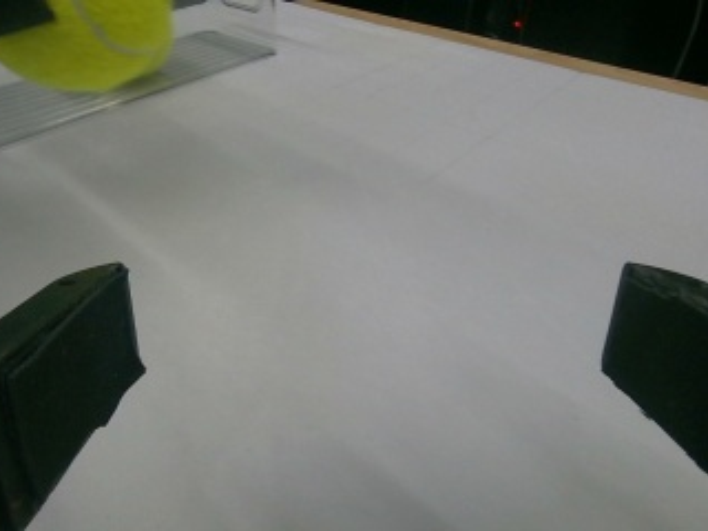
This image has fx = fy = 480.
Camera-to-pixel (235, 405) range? 144 mm
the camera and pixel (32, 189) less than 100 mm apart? No
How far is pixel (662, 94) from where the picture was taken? 345 mm
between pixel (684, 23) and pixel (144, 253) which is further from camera Pixel (684, 23)
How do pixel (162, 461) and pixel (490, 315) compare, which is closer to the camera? Pixel (162, 461)
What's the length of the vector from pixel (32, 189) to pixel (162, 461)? 172 mm
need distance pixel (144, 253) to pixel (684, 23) 1553 mm
